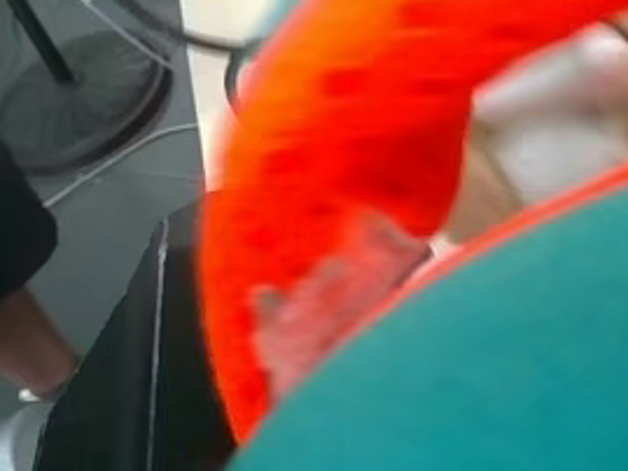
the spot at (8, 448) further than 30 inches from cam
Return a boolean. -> false
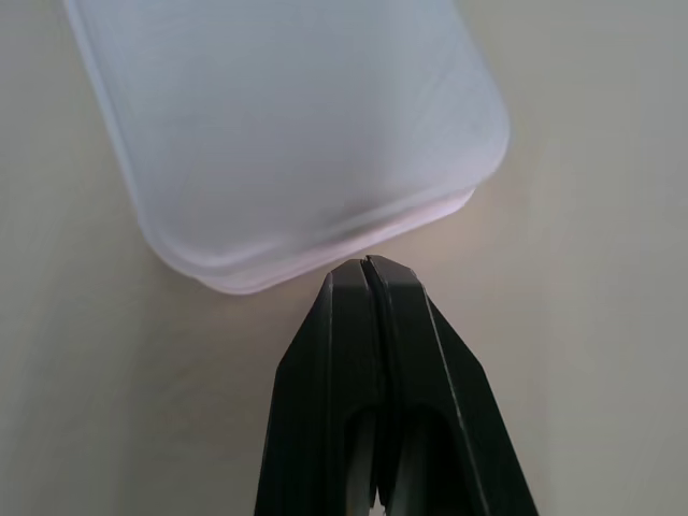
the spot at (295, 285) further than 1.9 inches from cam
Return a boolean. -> true
